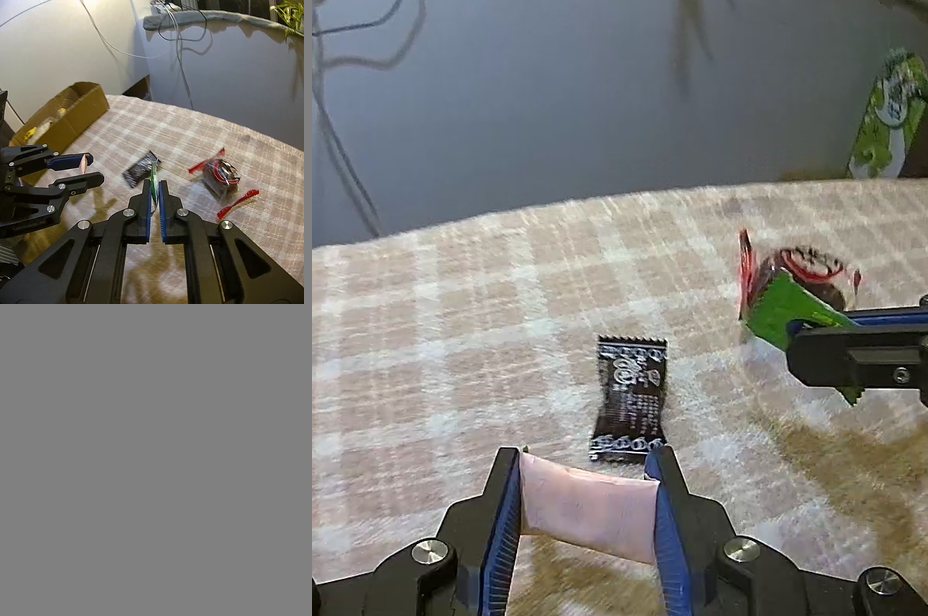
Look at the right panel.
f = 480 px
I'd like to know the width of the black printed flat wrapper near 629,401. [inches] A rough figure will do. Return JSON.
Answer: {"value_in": 1}
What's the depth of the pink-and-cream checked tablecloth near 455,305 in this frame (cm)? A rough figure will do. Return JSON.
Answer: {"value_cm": 21}
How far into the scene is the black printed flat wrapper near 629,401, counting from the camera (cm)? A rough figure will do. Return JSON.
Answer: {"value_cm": 17}
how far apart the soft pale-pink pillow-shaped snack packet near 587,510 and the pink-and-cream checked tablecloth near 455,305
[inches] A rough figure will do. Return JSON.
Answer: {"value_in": 5}
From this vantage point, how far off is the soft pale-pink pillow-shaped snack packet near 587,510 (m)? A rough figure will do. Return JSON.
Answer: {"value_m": 0.10}
